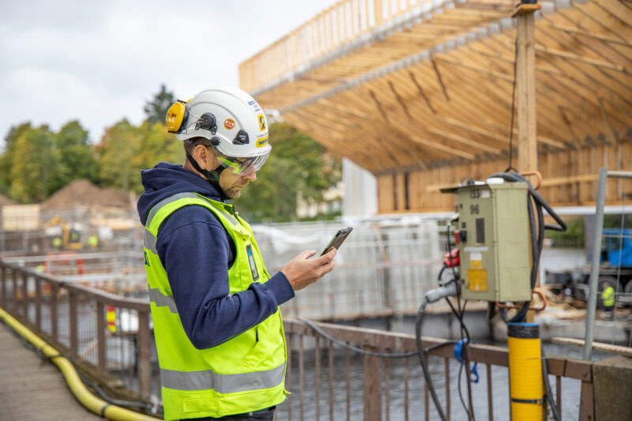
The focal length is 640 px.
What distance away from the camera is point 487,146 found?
76.1 ft

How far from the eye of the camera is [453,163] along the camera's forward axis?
1021 inches

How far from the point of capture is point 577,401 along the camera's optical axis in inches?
204

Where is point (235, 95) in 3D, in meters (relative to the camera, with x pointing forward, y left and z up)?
(2.21, 0.28, 0.40)

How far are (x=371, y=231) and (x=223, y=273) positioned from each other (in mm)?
23592

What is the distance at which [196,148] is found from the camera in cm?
223

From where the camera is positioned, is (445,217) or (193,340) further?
(445,217)

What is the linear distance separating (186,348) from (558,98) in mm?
18201

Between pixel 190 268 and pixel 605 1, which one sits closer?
pixel 190 268

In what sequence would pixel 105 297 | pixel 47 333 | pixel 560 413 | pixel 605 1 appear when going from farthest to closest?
1. pixel 605 1
2. pixel 47 333
3. pixel 105 297
4. pixel 560 413

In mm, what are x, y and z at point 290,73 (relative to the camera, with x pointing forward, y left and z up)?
(21766, 873, 4676)

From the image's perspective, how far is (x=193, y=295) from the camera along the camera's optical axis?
6.45 feet

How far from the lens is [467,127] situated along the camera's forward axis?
22250 millimetres

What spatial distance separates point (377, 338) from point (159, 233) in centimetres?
243

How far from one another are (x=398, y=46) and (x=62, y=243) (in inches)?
1194

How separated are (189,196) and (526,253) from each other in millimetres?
2669

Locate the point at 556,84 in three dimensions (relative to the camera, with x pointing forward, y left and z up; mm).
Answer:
(17750, -6673, 3506)

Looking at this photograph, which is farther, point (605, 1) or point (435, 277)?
point (435, 277)

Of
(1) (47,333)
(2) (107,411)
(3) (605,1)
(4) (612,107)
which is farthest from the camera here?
(4) (612,107)

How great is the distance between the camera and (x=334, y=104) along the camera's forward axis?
25656mm

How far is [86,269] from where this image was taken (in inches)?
1179

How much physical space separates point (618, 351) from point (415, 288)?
22.3 metres

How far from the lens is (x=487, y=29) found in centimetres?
1620
